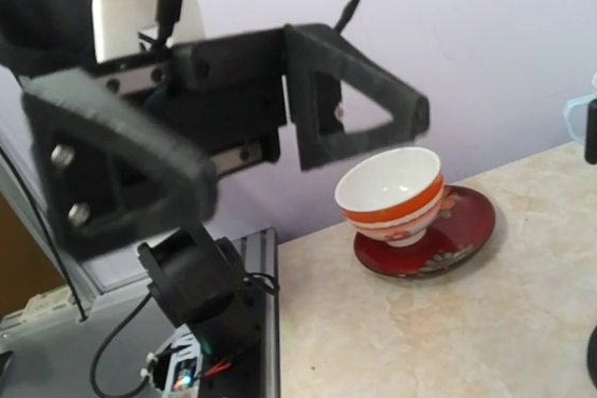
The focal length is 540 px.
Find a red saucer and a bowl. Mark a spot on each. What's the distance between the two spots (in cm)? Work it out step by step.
Red saucer: pixel (462, 227), depth ≈ 57.1 cm
Bowl: pixel (371, 194), depth ≈ 60.4 cm
Offset across the image ≈ 10.4 cm
Depth offset = 60.4 - 57.1 = 3.3 cm
Total distance = √(offset across the image² + depth offset²) = √(10.4² + 3.3²) = 10.9 cm
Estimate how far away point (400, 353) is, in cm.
47.9
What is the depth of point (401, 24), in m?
0.598
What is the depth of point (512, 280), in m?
0.492
